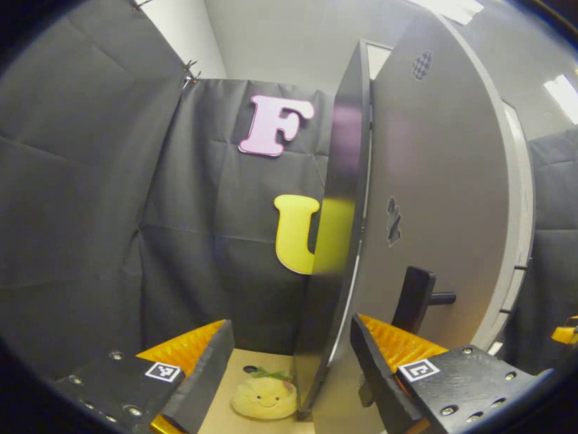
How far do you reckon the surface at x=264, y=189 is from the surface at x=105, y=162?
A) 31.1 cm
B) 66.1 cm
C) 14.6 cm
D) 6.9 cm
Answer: B
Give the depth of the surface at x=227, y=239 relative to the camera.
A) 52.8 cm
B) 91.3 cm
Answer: B
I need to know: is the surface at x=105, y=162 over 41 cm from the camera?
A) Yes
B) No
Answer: A
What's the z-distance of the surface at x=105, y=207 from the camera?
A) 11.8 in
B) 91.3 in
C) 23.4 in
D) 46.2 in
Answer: C
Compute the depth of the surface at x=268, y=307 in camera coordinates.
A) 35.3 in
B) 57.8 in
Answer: A
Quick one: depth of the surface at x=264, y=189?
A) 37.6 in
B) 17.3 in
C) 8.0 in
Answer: A
